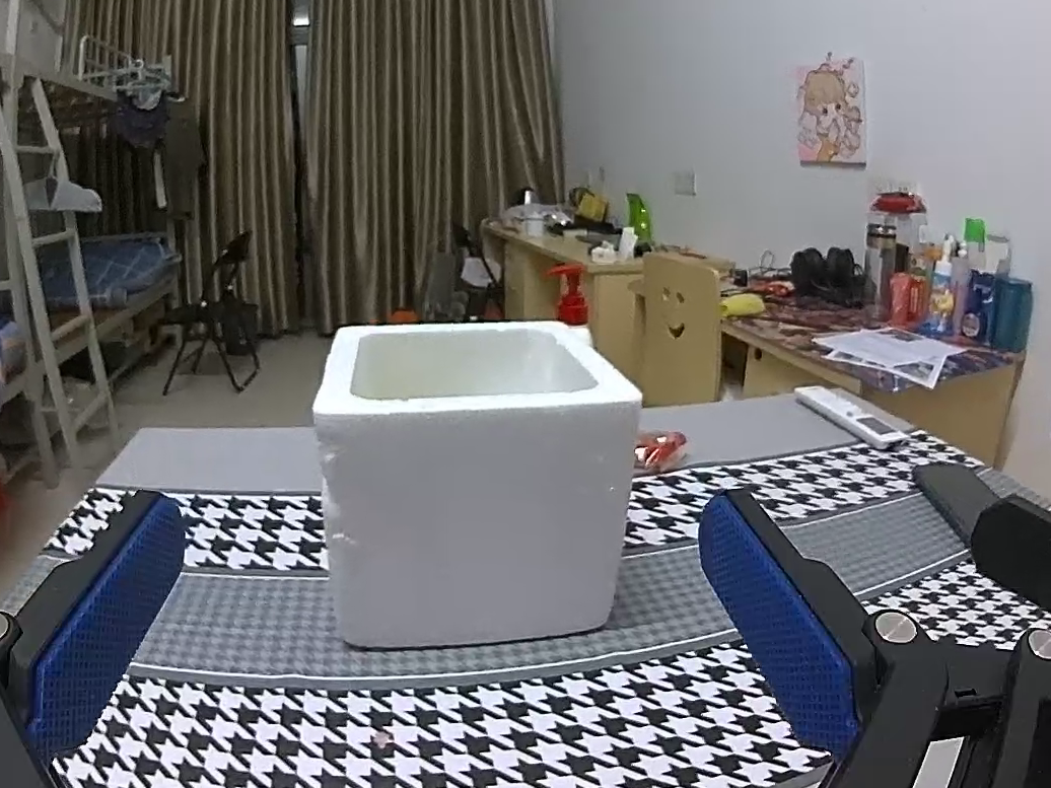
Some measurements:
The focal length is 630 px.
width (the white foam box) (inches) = 6.6
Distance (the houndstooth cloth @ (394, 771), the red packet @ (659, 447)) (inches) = 16.1
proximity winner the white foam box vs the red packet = white foam box
